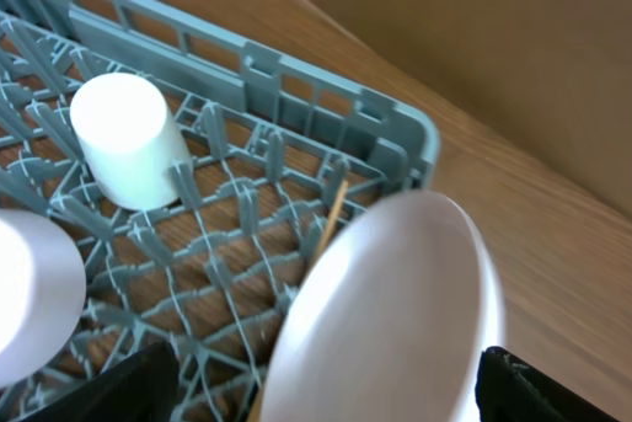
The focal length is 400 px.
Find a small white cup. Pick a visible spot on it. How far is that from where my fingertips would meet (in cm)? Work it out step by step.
Where the fingertips would meet: at (326, 364), depth ≈ 9.5 cm
Small white cup: at (10, 270), depth ≈ 23.0 cm
Forward = object depth - fingertip depth = 23.0 - 9.5 = 13.5 cm
Right of the fingertips ≈ -18.5 cm
Down from the fingertips ≈ -0.6 cm
Total distance = sqrt(forward^2 + right^2 + down^2) = sqrt(13.5^2 + (-18.5)^2 + (-0.6)^2) = 22.9 cm
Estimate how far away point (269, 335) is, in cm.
32.3
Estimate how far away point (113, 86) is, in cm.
26.1
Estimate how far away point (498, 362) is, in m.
0.09
